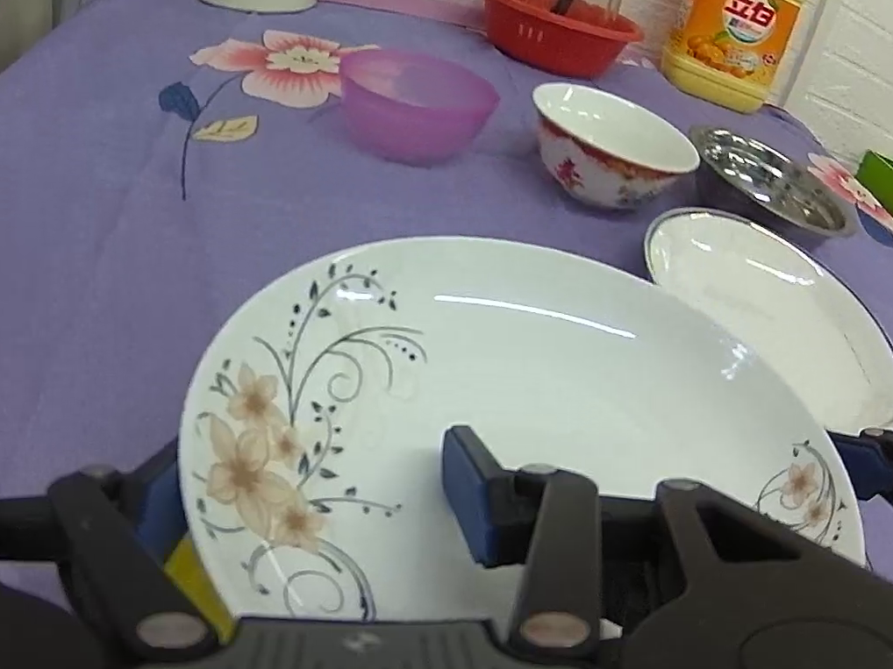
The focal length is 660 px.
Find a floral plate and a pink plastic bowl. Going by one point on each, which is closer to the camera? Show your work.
Floral plate: pixel (325, 401), depth ≈ 16.9 cm
Pink plastic bowl: pixel (412, 108), depth ≈ 35.6 cm
Compare the depths: 16.9 < 35.6
Answer: floral plate
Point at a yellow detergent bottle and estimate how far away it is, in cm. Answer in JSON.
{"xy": [739, 12], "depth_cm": 61.6}
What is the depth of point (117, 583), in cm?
6.7
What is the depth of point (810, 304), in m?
0.335
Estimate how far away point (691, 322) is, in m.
0.195
